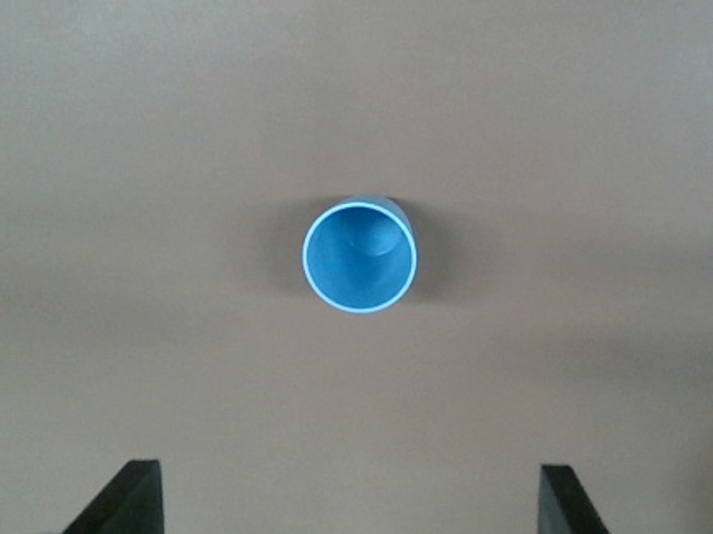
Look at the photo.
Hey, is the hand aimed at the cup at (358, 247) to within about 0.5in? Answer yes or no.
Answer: No
